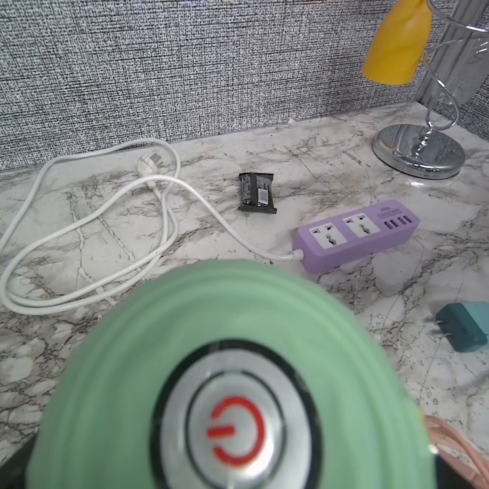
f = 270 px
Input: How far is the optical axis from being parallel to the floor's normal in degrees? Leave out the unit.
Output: 42
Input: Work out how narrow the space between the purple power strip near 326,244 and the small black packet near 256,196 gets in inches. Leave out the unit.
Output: 2
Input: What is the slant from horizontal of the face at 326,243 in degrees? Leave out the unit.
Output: 2
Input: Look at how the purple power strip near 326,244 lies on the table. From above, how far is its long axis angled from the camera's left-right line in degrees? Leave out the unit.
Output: 24
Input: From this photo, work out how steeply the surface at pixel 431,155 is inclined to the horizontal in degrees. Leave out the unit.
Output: 3
